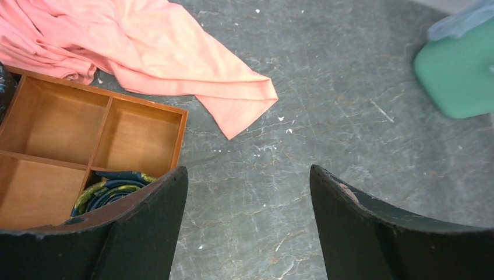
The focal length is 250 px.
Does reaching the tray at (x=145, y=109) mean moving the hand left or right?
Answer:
The answer is left.
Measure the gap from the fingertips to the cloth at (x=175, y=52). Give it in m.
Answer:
Looks like 0.283 m.
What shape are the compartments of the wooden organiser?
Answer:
The compartments are rectangular.
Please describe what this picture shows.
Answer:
The picture shows a worn grey surface with a pink cloth, a compartmented wooden box containing a dark patterned item, and a blurred green object, with two dark gripper fingers in the foreground.
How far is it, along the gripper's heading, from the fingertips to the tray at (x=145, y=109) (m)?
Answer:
Something like 0.150 m.
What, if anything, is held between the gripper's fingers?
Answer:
Nothing is held between the gripper's fingers.
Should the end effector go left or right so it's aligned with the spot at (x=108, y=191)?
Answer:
Left, judging by the image.
